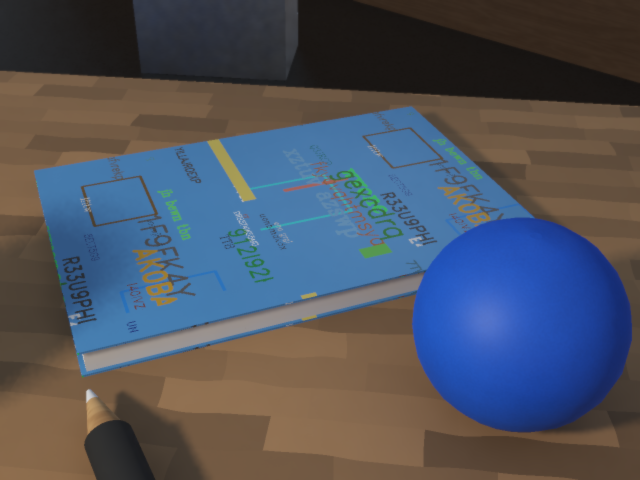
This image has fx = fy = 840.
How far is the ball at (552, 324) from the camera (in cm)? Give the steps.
Actual size ~ 6.8 cm
Opposite edges: (412, 324), (631, 324)
Size in pixels = 631 - 412 = 219 px
Depth = focal length * actual size / size in pixels = 840 * 6.8 / 219 = 26.1 cm
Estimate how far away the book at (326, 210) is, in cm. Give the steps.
Actual size ~ 20.6 cm
Opposite edges: (58, 273), (485, 173)
Size in pixels = sqrt((485 - 58)**2 + (273 - 173)**2) = 439 px
Depth = focal length * actual size / size in pixels = 840 * 20.6 / 439 = 39.4 cm
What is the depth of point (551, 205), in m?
0.41
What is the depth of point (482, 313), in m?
0.25
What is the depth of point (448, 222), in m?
0.38
